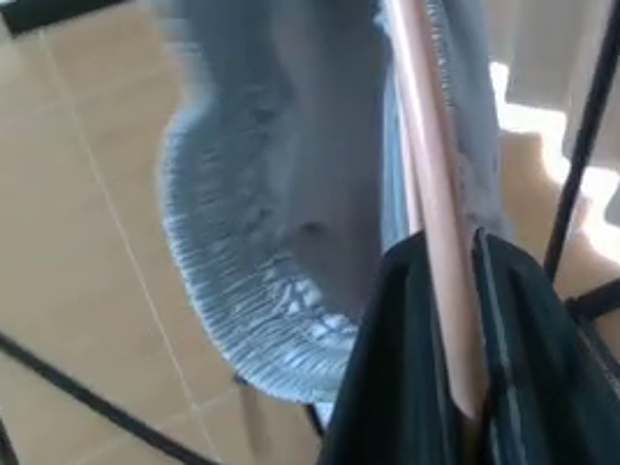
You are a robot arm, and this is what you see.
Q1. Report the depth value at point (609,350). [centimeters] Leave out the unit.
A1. 113.5

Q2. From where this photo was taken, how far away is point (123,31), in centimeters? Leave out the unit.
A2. 173.8

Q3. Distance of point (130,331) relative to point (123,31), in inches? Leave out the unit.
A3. 29.7

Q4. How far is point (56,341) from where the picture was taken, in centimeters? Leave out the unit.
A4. 131.3

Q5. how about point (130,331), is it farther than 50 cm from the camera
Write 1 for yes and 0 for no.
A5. 1

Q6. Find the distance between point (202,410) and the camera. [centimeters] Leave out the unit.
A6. 119.4

